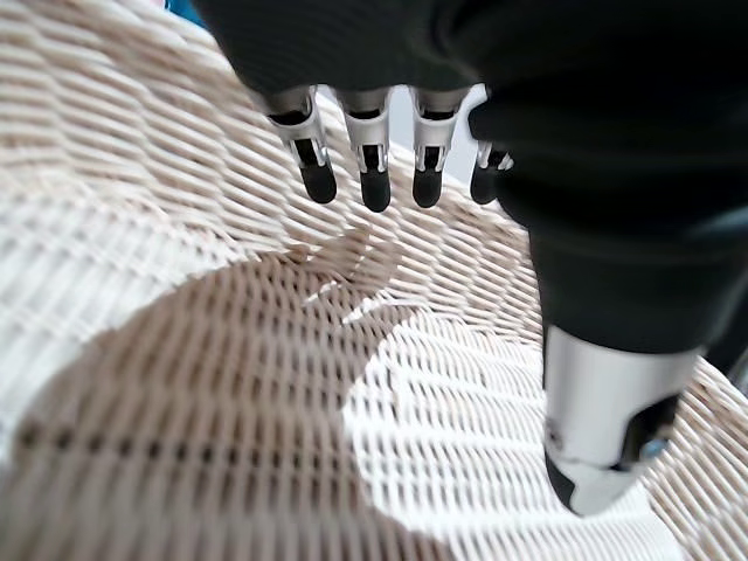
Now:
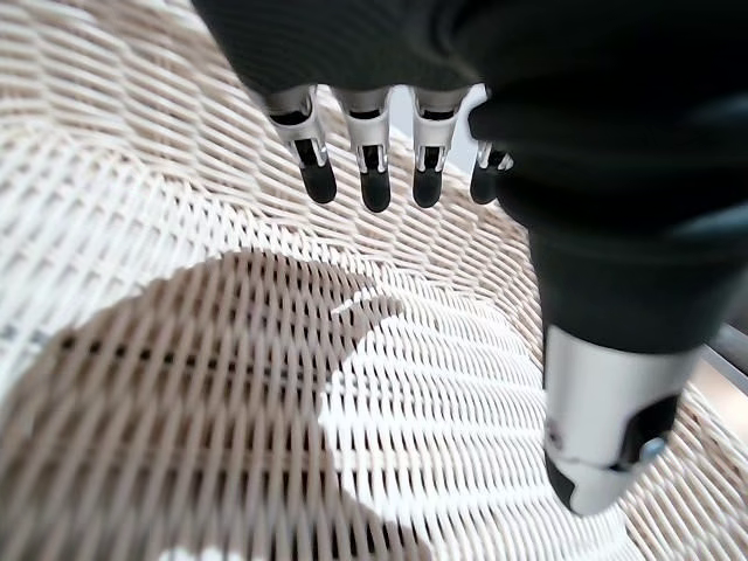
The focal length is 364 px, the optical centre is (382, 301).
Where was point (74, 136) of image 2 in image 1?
[91, 186]
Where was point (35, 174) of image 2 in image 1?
[44, 230]
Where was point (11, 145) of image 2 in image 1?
[22, 198]
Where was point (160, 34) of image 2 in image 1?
[181, 74]
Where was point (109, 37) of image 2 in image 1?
[127, 80]
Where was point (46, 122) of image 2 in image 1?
[62, 172]
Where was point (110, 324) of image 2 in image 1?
[113, 407]
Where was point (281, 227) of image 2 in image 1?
[308, 272]
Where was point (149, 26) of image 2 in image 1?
[168, 66]
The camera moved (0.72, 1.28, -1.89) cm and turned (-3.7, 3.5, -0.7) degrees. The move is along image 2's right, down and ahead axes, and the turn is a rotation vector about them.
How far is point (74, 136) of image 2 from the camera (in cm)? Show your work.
In image 1: (91, 186)
Lens distortion: small
With the camera's turn undone = (91, 186) rotated by (3.7, -3.5, 0.7) degrees = (47, 148)
Shift in x = 47 − 74 = -27 px
Pixels from centre = 47 − 382 = -335 px
Depth = (focal length × move right − pixels from centre × move ahead) ÷ shift = (364 × 0.72 − (-335) × (-1.89)) ÷ (-27) = (262.08 − 633.15) ÷ (-27) = -371.07 ÷ (-27) = 13.7 cm
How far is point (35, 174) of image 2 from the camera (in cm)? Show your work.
In image 1: (44, 230)
Lens distortion: small
With the camera's turn undone = (44, 230) rotated by (3.7, -3.5, 0.7) degrees = (-5, 195)
Shift in x = -5 − 35 = -40 px
Pixels from centre = -5 − 382 = -387 px
Depth = (focal length × move right − pixels from centre × move ahead) ÷ shift = (364 × 0.72 − (-387) × (-1.89)) ÷ (-40) = (262.08 − 731.43) ÷ (-40) = -469.35 ÷ (-40) = 11.7 cm
